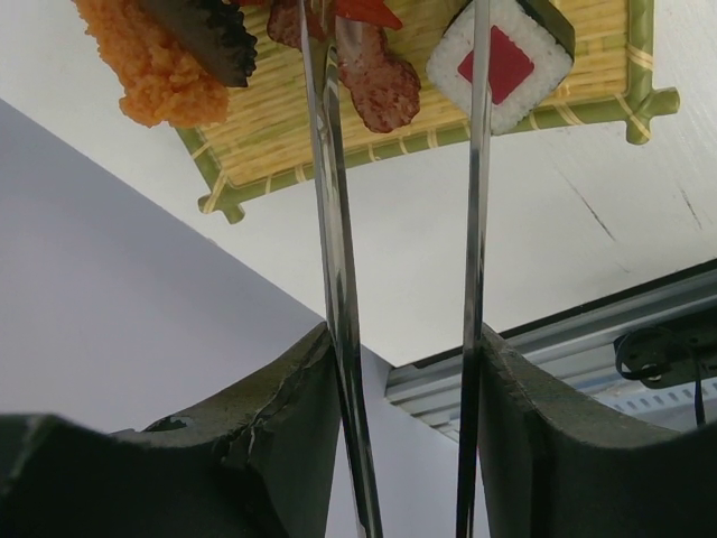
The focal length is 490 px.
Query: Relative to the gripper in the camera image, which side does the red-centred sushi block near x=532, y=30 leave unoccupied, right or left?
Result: Left.
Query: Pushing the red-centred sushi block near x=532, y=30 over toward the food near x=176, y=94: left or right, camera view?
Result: Left.
